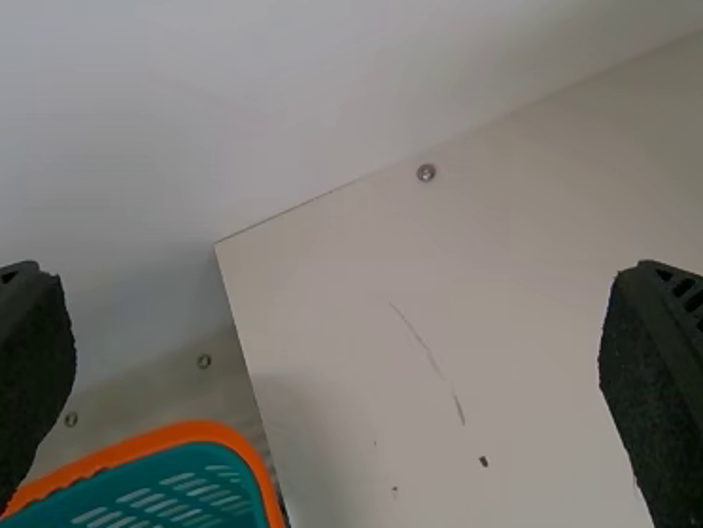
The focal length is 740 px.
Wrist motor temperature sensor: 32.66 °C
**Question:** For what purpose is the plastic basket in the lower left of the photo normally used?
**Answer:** It is normally used for holding, storing or carrying items.

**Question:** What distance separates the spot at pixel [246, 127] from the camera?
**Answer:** 18.2 inches

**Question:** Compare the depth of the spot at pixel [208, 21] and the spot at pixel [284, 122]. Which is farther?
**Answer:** the spot at pixel [284, 122]

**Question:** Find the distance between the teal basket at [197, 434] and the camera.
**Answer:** 18.2 inches

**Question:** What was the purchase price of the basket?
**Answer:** The photo cannot show that.

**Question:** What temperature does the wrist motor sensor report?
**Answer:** The wrist motor sensor reports a temperature of 32.66 °C.

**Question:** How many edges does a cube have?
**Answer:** Twelve edges.

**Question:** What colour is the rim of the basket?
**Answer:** Orange.

